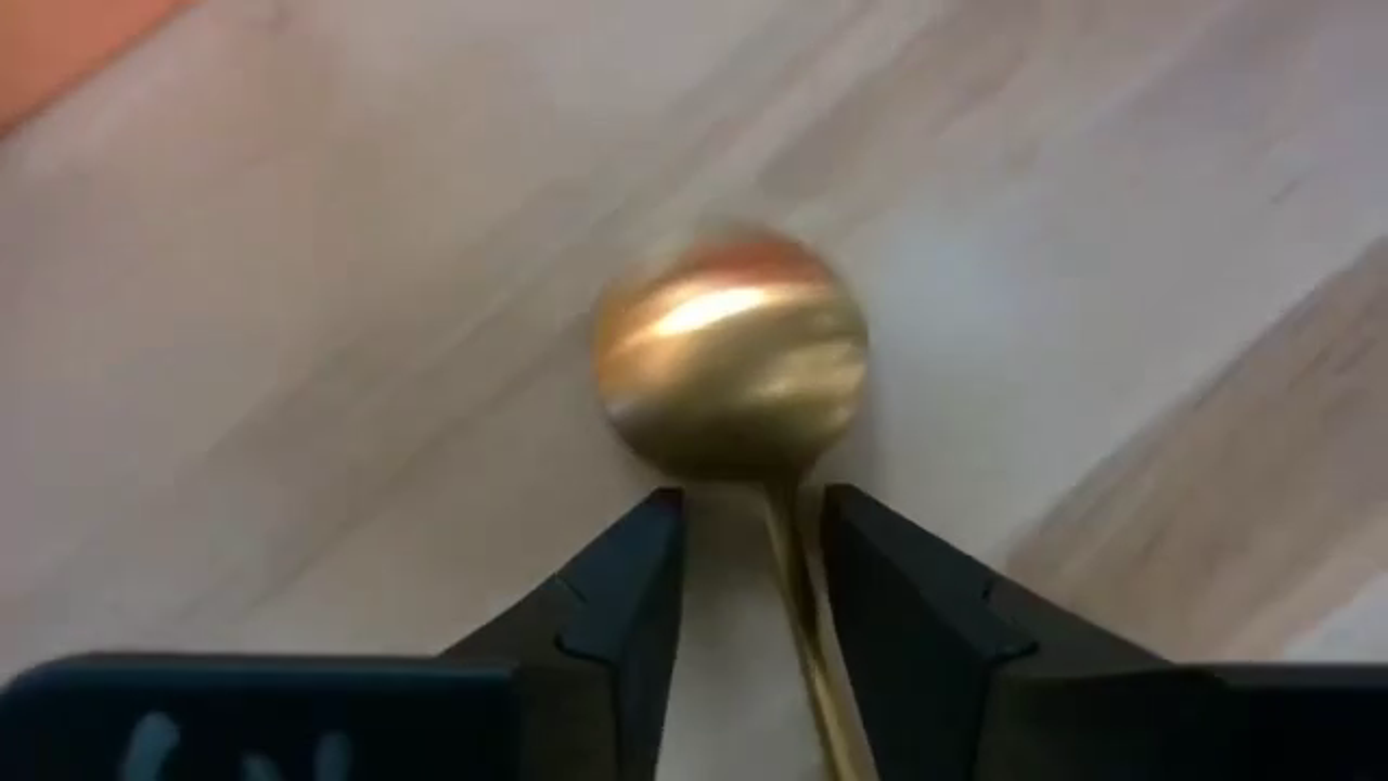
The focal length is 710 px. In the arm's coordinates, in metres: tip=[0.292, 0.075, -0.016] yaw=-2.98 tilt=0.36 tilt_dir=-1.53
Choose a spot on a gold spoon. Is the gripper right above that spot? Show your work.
Gold spoon: at (738, 391)
Where the gripper would land: (763, 519)
Offset right in the image: about -0.005 m
Offset up in the image: about 0.020 m
Image right, in the arm's axes = (cos(yaw), sin(yaw)) = (cos(-2.98), sin(-2.98)) = (-0.987, -0.161)
Image up, in the arm's axes = (-sin(yaw), cos(yaw)) = (0.161, -0.987)
Move = offset right * image right + offset up * image up = -0.005 * (-0.987, -0.161) + 0.020 * (0.161, -0.987) = (0.008, -0.019) m
New position = tip + move = (0.292, 0.075) + (0.008, -0.019) = (0.300, 0.056) m
Distance to move = sqrt(0.008^2 + (-0.019)^2) = 0.021 m
Lined up (within 0.02 m)? 0.021 >= 0.02, so no
